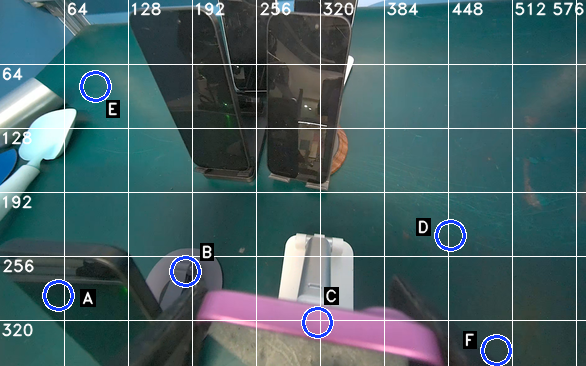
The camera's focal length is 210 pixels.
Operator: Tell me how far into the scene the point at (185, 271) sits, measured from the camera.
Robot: 20.9 centimeters.
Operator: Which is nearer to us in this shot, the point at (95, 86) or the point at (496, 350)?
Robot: The point at (496, 350).
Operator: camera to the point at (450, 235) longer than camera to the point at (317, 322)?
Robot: Yes.
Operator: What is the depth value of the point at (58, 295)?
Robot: 12.0 centimeters.
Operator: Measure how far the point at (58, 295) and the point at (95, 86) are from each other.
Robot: 41.8 centimeters.
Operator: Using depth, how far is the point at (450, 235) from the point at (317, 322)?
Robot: 21.6 centimeters.
